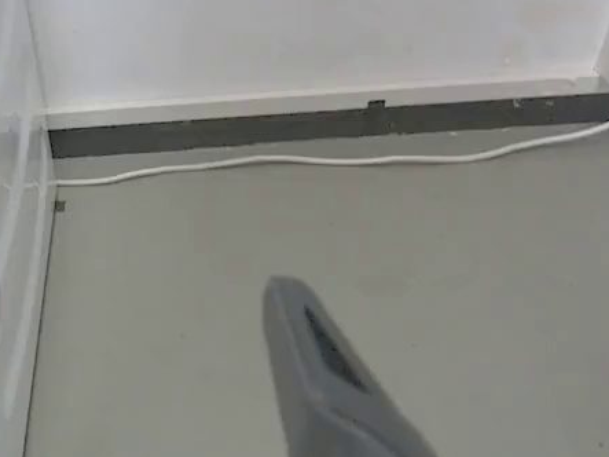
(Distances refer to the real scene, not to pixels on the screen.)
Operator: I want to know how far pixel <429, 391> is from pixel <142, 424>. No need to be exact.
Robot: Just about 10 inches.
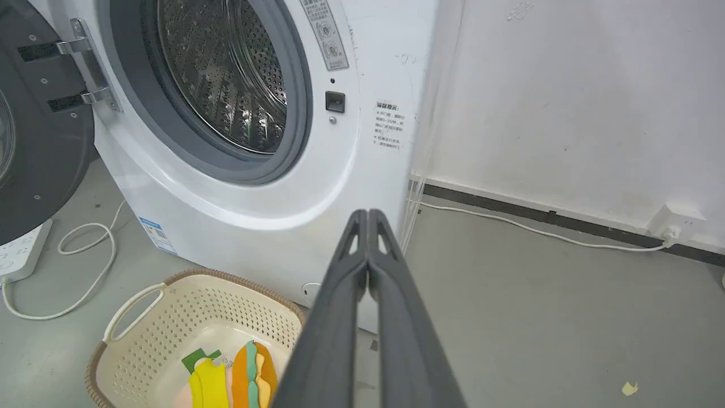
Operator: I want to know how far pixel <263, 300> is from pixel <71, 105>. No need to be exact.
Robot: Just about 17 inches.
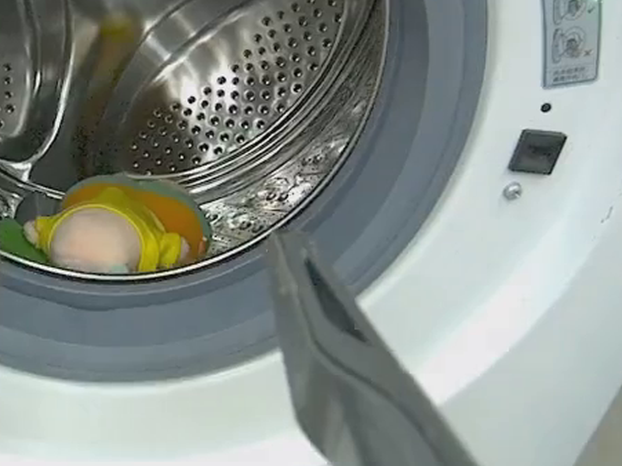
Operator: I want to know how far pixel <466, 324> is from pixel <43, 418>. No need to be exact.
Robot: Just about 10 inches.
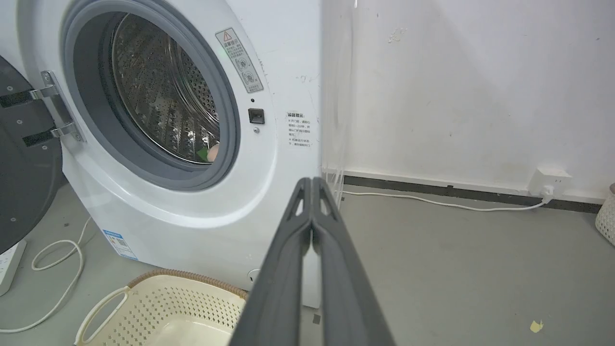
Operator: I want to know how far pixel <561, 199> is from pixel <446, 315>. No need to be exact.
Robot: Just about 26 inches.
